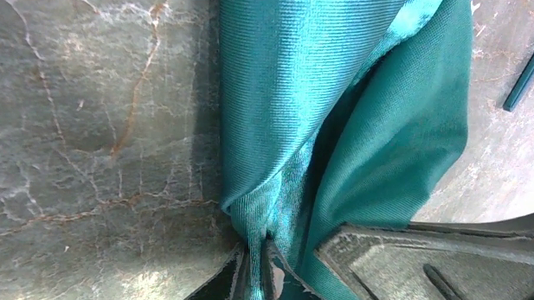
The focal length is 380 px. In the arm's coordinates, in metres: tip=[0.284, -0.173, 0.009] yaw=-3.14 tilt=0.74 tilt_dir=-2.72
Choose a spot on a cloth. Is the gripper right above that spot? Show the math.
Cloth: at (345, 63)
Where the gripper would land: (247, 244)
Error right in the image: about 0.010 m
Error up in the image: about 0.075 m
Image right, in the arm's axes = (cos(yaw), sin(yaw)) = (cos(-3.14), sin(-3.14)) = (-1.000, -0.002)
Image up, in the arm's axes = (-sin(yaw), cos(yaw)) = (0.002, -1.000)
Move = error right * image right + error up * image up = 0.010 * (-1.000, -0.002) + 0.075 * (0.002, -1.000) = (-0.010, -0.075) m
Target = tip + move = (0.284, -0.173) + (-0.010, -0.075) = (0.274, -0.248) m
Length of the move = sqrt((-0.010)^2 + (-0.075)^2) = 0.076 m
Lined up (within 0.02 m)? 0.076 >= 0.02, so no
